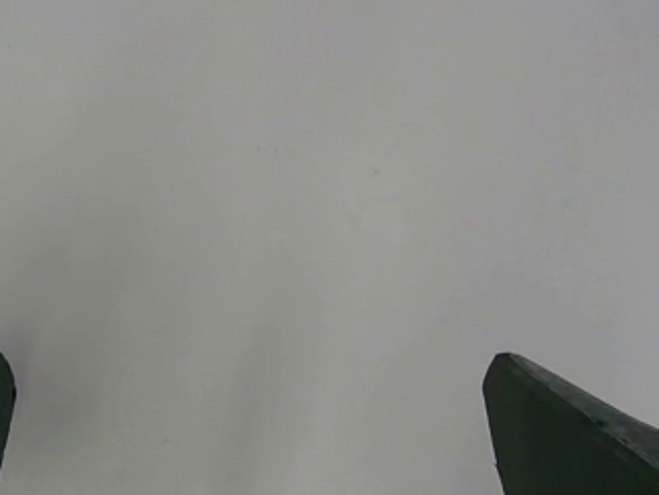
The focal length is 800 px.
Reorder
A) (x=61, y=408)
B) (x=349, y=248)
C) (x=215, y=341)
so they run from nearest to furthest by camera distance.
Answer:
(x=61, y=408)
(x=215, y=341)
(x=349, y=248)

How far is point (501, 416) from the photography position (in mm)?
142

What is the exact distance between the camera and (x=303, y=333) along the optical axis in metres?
0.37

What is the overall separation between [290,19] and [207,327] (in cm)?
17.7

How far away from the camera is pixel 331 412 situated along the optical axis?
0.36 meters

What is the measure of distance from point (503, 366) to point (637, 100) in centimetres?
34.8

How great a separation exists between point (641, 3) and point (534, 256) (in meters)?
0.18

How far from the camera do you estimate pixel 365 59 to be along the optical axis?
42.9 cm

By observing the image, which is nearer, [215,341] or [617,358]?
[215,341]

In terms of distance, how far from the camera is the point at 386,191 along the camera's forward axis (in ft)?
1.32

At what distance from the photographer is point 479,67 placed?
438mm

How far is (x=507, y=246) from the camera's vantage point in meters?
0.40

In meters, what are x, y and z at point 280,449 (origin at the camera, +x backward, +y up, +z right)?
(-0.348, -0.089, -0.022)

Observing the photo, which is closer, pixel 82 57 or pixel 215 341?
pixel 215 341

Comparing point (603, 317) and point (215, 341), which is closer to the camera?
point (215, 341)

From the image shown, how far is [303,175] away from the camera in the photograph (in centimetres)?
39.8

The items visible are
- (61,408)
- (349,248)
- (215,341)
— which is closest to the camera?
(61,408)

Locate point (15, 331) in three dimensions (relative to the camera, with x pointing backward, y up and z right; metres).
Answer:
(-0.346, -0.038, -0.141)

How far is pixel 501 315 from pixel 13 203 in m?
0.24

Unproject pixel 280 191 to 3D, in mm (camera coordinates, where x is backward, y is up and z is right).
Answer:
(-392, 27, -24)

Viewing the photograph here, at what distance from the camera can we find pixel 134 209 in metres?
0.38

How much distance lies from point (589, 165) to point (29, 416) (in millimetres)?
304

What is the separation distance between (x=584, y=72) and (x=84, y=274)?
289 millimetres
